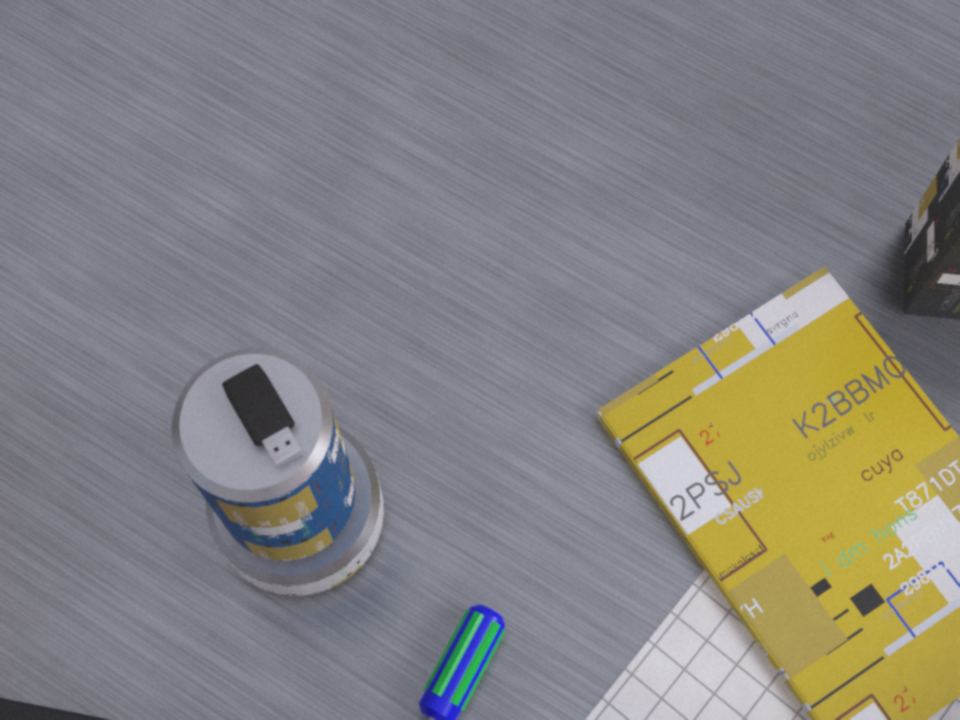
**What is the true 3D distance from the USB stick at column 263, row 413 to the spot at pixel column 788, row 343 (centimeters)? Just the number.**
30

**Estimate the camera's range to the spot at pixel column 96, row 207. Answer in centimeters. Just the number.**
81

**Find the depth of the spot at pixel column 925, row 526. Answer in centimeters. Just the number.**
74

